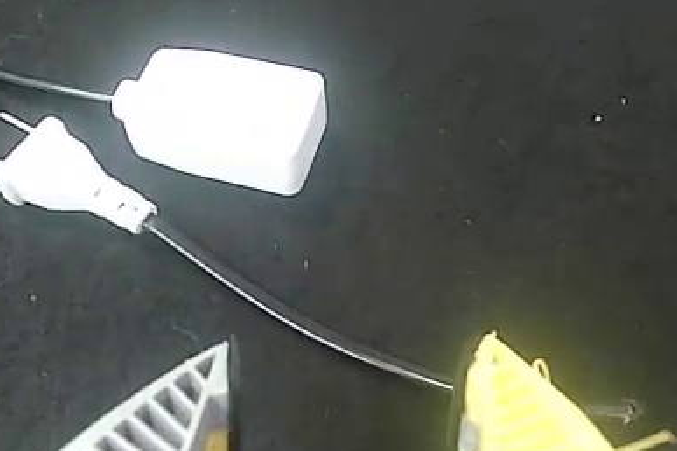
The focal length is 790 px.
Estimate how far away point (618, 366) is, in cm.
19.6
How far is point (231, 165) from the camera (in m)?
0.207
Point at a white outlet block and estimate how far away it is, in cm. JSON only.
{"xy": [219, 119], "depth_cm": 20.3}
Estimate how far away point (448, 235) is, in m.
0.212
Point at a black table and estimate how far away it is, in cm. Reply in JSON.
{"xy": [623, 56], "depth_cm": 24.4}
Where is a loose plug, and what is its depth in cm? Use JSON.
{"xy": [63, 172], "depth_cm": 20.5}
